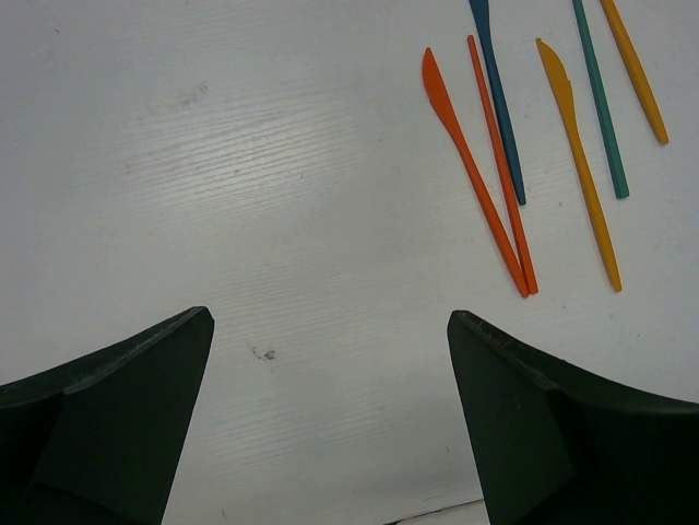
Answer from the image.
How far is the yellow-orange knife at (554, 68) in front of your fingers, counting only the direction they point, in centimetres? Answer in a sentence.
The forward distance from the fingertips along the tool axis to the yellow-orange knife at (554, 68) is 21.8 cm.

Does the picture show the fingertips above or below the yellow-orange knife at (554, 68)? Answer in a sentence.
In the picture, the fingertips are below the yellow-orange knife at (554, 68).

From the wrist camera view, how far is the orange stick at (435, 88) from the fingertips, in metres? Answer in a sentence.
The distance separating the orange stick at (435, 88) from the fingertips is 0.216 m.

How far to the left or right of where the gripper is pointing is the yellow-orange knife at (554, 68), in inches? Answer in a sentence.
Laterally, the yellow-orange knife at (554, 68) lies away from the gripper tips by 6.0 in right.

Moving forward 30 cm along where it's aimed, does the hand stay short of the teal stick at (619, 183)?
No.

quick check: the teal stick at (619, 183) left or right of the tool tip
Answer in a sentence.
For alignment with the teal stick at (619, 183), the direction of travel is right.

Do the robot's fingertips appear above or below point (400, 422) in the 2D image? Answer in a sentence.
In the 2D image, the robot's fingertips are above point (400, 422).

